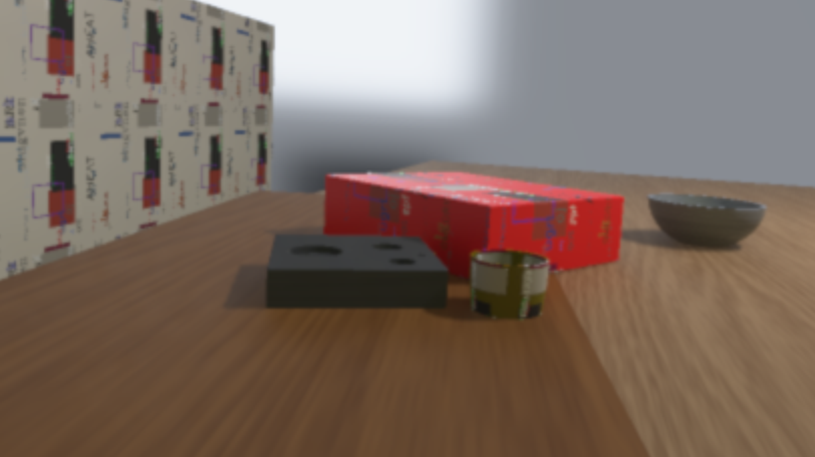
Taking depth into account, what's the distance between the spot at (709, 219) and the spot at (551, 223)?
about 176 millimetres
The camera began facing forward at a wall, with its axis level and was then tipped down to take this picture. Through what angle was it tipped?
about 10°
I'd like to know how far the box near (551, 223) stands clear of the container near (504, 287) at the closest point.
about 25 millimetres
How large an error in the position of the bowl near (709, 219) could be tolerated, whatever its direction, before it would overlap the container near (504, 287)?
about 229 millimetres
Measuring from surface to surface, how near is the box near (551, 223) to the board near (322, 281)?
about 4 millimetres
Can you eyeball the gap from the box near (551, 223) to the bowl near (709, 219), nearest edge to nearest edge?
about 91 millimetres
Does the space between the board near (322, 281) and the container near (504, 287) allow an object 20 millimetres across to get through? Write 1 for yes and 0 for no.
0
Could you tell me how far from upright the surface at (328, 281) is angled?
about 0°
